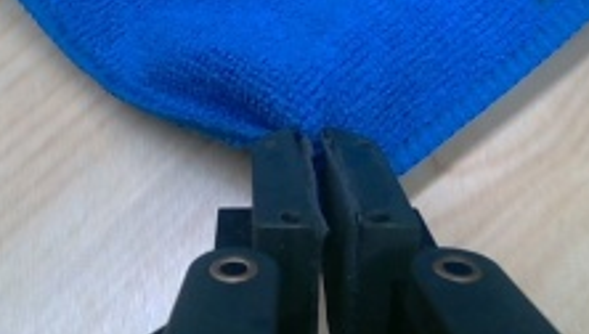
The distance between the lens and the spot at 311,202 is 0.082 m.
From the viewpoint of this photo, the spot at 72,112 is 0.134 m away.
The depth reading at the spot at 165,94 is 0.118 m.
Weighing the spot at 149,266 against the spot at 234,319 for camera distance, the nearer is the spot at 234,319.
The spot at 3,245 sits 0.123 m from the camera.
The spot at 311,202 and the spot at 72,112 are 0.078 m apart.
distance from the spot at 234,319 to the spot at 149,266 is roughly 0.064 m
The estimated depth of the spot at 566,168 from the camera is 0.133 m.
